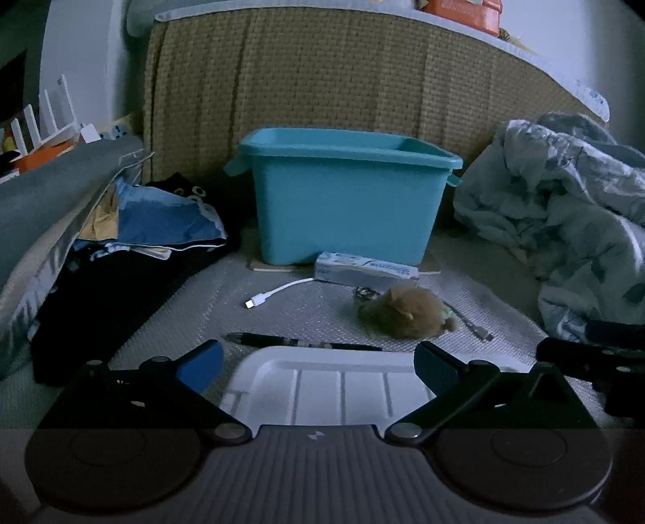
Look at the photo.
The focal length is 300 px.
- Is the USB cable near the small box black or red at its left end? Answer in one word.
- White
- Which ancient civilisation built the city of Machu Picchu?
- The Inca civilisation built Machu Picchu in the 15th century.
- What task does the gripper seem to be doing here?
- Probably tidying up small items
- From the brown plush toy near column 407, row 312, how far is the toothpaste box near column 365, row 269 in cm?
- about 9.6 centimeters
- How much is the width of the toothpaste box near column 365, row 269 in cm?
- about 3.5 centimeters
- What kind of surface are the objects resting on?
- They are on a soft, grey textured fabric surface that looks like a bed or sofa.
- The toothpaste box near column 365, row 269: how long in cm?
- about 11.8 centimeters
